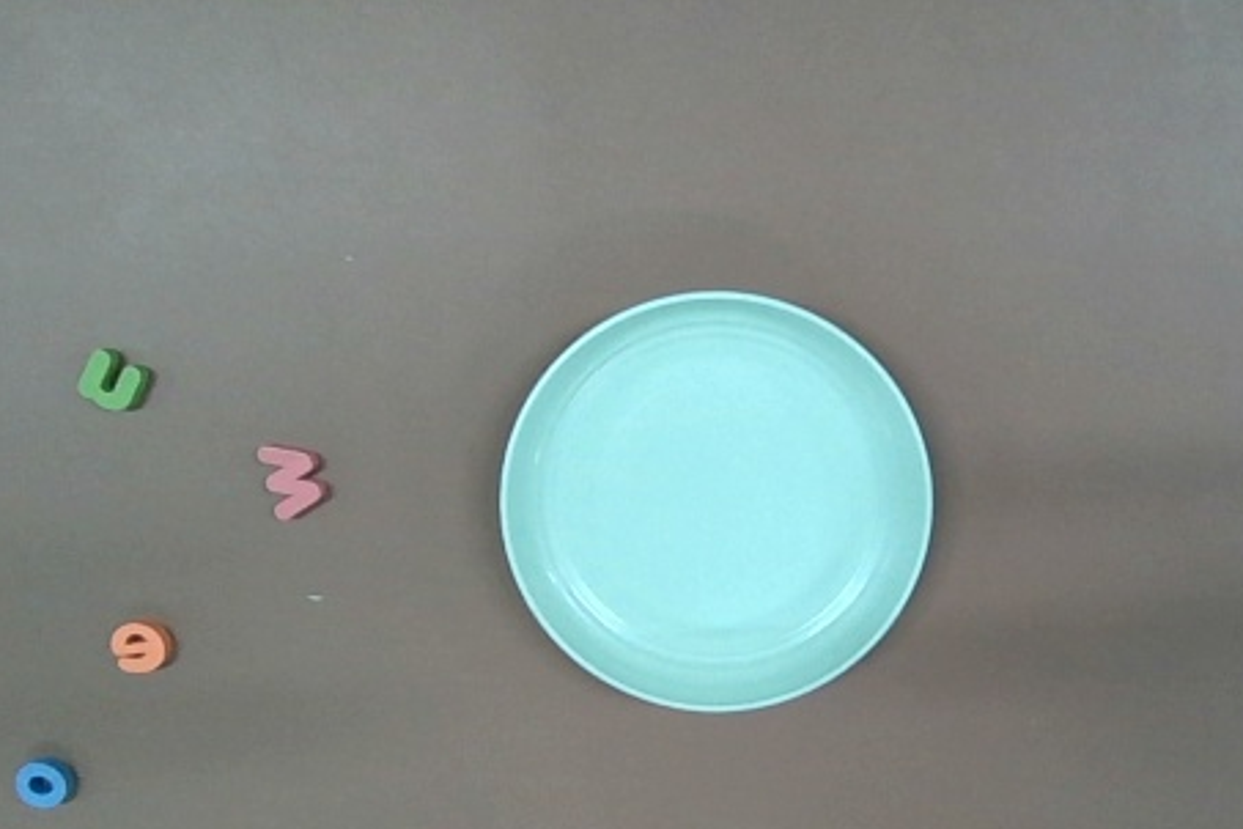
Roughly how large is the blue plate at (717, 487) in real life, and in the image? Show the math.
Actual size ≈ 19.9 cm
Edges: (500, 500), (931, 500)
Size in the image = 931 - 500 = 431 px
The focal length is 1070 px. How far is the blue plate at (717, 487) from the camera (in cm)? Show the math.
Distance from the camera = focal length · actual size / size in the image = 1070 · 19.9 / 431 = 49.4 cm
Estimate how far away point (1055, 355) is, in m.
0.50
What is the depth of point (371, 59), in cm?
45.8
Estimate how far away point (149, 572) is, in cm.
51.3
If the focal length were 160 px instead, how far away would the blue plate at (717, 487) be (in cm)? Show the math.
Distance from the camera = focal length · actual size / size in the image = 160 · 19.9 / 431 = 7.4 cm
